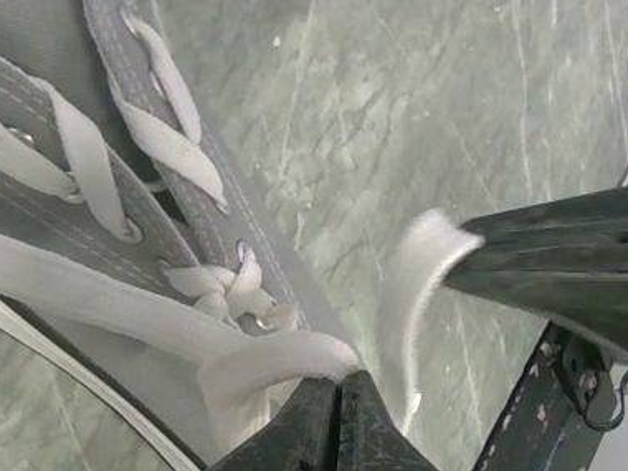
From the lens, pixel (118,9) is about 18.3 cm away.
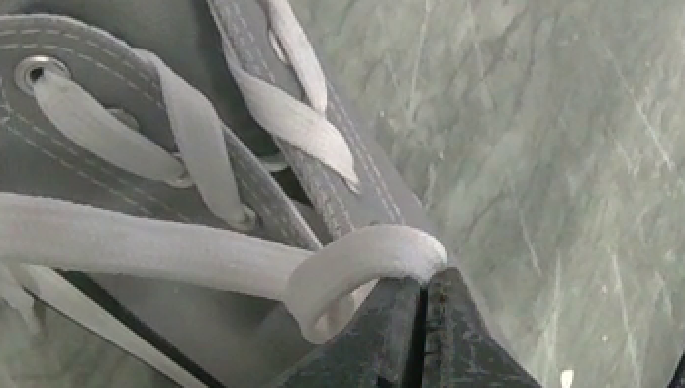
From the lens, pixel (622,189) is about 36.2 cm away.
